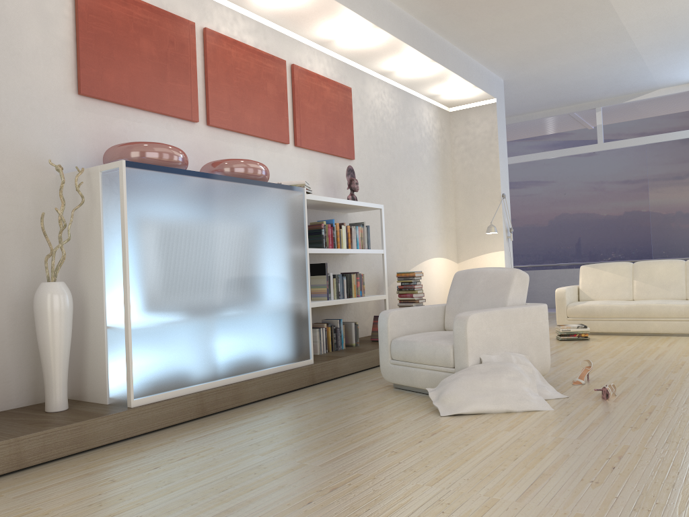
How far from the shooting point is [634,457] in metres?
2.60

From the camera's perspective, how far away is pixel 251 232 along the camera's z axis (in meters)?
4.21

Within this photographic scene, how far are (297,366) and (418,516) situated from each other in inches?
100

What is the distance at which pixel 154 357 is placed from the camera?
3477 millimetres

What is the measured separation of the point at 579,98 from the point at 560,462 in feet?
28.2

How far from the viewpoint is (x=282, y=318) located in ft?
14.5

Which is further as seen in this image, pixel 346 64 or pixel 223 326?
pixel 346 64

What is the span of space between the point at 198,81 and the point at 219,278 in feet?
5.89

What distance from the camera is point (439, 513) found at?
2092 mm

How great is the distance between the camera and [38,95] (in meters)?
3.69

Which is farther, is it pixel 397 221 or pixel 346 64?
pixel 397 221

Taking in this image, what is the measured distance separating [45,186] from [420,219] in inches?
198

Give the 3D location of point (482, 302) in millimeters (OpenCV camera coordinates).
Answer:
(1024, 326, 4418)

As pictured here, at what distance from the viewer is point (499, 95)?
8.52m

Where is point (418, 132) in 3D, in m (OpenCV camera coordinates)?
(0.98, -1.67, 7.91)

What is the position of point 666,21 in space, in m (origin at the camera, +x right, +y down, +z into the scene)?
(3.68, -2.71, 6.83)

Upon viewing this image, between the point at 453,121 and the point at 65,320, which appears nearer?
the point at 65,320

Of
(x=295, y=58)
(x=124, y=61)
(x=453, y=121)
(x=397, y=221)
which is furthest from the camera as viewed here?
(x=453, y=121)

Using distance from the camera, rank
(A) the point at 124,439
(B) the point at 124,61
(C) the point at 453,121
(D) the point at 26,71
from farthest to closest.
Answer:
(C) the point at 453,121 → (B) the point at 124,61 → (D) the point at 26,71 → (A) the point at 124,439

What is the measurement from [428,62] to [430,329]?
11.6 feet

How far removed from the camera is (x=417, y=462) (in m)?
2.66

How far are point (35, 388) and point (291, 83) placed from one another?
355 centimetres

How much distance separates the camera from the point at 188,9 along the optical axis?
473cm
